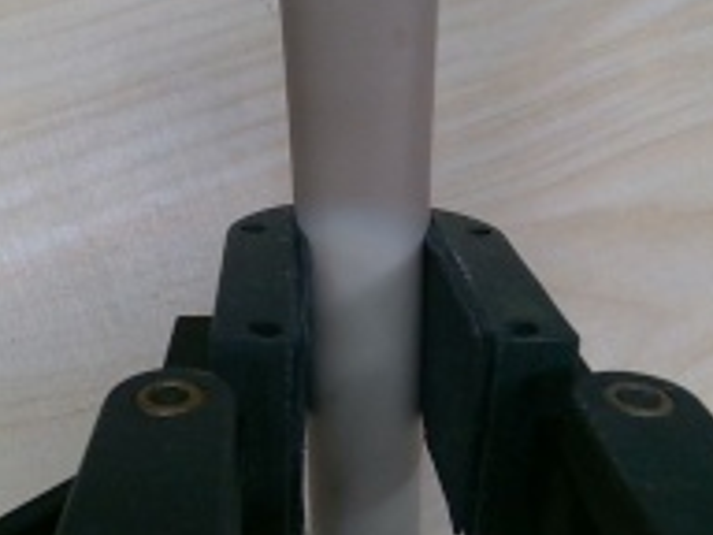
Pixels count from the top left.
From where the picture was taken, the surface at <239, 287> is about 90 mm away.
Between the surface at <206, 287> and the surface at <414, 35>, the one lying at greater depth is the surface at <206, 287>.
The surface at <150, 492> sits 62 mm from the camera.
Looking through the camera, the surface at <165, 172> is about 157 mm away.
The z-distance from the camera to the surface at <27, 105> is 157 mm.
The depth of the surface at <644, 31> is 177 mm.
